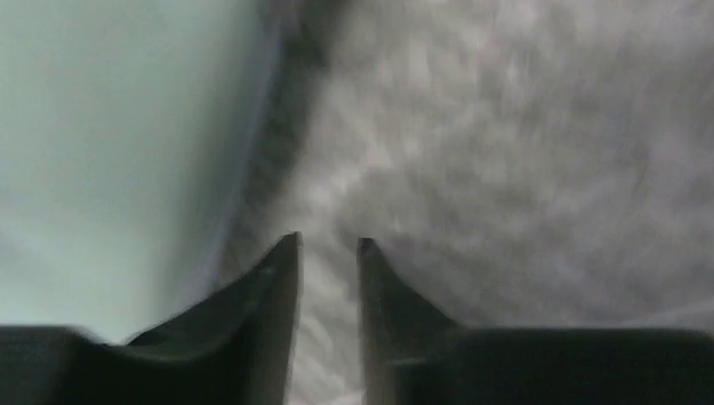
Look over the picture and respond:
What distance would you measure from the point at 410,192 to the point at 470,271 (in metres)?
0.031

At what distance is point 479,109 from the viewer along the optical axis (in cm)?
13.8

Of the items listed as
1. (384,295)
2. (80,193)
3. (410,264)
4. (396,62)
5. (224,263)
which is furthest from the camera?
(224,263)

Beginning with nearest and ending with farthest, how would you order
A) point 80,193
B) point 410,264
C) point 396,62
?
point 80,193
point 396,62
point 410,264

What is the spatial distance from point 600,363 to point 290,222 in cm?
14.1

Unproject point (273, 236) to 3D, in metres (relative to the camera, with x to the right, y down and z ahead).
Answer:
(-0.029, 0.012, 0.172)

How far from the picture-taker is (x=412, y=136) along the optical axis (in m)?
0.146

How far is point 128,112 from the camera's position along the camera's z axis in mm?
109

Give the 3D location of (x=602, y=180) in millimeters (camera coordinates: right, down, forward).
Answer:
(67, -6, 135)

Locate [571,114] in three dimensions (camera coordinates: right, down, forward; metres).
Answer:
(0.057, -0.023, 0.132)

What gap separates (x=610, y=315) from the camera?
0.483ft

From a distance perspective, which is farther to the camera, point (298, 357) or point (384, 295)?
point (298, 357)

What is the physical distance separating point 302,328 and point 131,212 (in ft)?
0.271

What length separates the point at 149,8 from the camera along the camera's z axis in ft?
0.326

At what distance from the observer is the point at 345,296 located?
0.564ft

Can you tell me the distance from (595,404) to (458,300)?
131 mm

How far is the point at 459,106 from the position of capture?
0.139 metres

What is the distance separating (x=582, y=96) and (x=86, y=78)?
0.120m

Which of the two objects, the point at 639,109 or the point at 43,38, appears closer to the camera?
the point at 43,38

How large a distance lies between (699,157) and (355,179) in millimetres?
93

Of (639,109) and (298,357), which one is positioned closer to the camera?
(639,109)

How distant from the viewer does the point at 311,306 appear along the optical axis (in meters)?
0.178

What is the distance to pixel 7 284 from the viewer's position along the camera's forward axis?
0.136m
